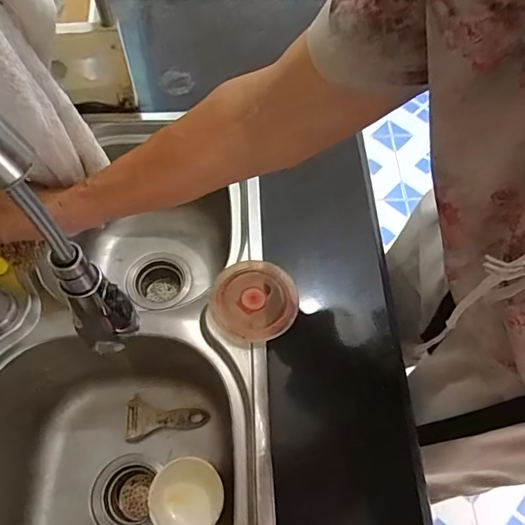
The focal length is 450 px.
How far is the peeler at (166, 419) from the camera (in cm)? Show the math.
Edges: (125, 419), (210, 419)
True size ≈ 12.7 cm
Apparent size = 210 − 125 = 85 px
Depth = focal length × true size / apparent size = 450 × 12.7 / 85 = 67.2 cm
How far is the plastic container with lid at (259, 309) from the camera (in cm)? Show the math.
Edges: (208, 304), (299, 304)
True size ≈ 10.9 cm
Apparent size = 299 − 208 = 91 px
Depth = focal length × true size / apparent size = 450 × 10.9 / 91 = 53.9 cm
